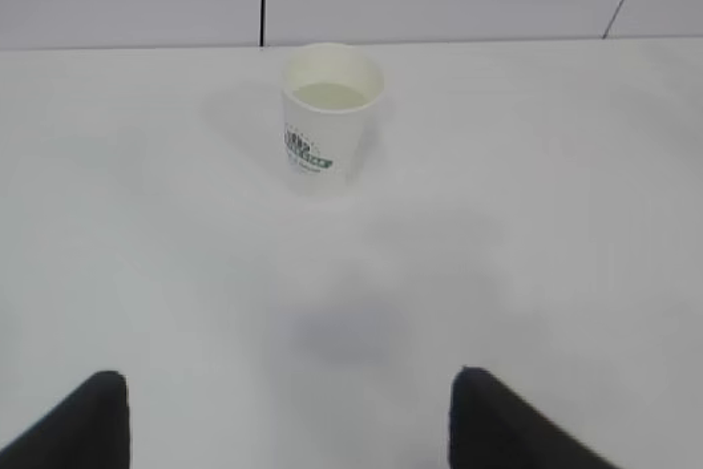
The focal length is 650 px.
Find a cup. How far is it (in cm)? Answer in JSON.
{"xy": [327, 132], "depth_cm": 45.2}
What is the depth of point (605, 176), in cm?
54.1
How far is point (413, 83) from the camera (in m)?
0.608
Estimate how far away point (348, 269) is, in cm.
46.0
